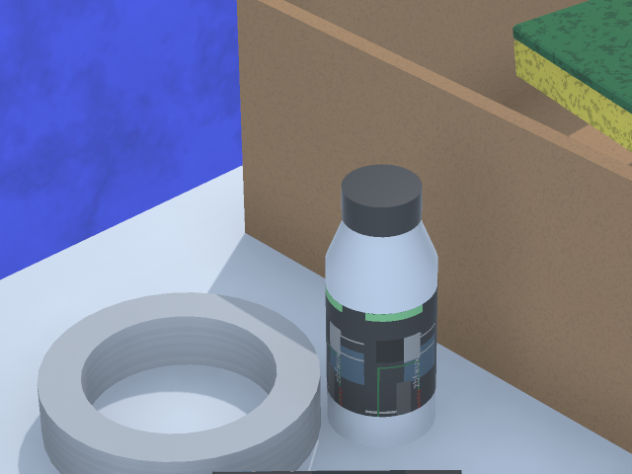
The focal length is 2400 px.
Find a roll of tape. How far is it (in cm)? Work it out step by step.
Location: (178, 342)
Endpoints: (38, 383), (319, 383)
Apparent span = 319 - 38 = 281 px
Actual span ≈ 10.9 cm
Distance = focal length × actual span / apparent span = 2400 × 10.9 / 281 = 93.1 cm
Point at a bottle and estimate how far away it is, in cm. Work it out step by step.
Location: (381, 311)
Endpoints: (381, 164), (381, 446)
Apparent span = 446 - 164 = 282 px
Actual span ≈ 11.2 cm
Distance = focal length × actual span / apparent span = 2400 × 11.2 / 282 = 95.3 cm
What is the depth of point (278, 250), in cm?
104.2
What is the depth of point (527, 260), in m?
0.92
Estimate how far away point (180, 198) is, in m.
1.08
